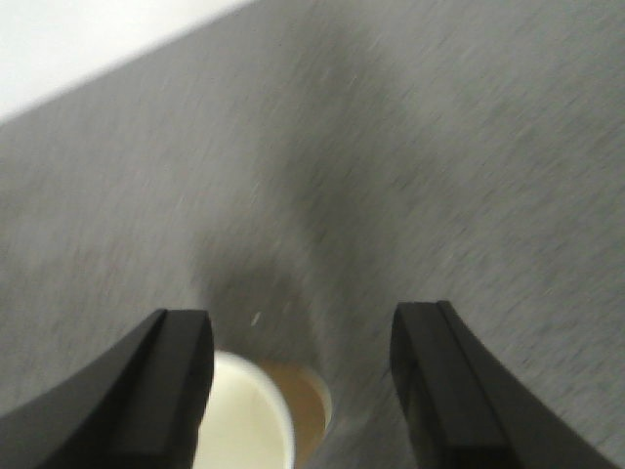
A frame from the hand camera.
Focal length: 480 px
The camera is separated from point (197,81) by 480 millimetres.
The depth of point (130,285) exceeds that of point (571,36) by 61 millimetres.
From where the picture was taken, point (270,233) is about 411 millimetres away.
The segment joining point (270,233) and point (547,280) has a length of 211 millimetres.
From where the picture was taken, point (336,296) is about 377 millimetres away.
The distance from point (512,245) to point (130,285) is 321 millimetres.
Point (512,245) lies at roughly 349 millimetres from the camera.
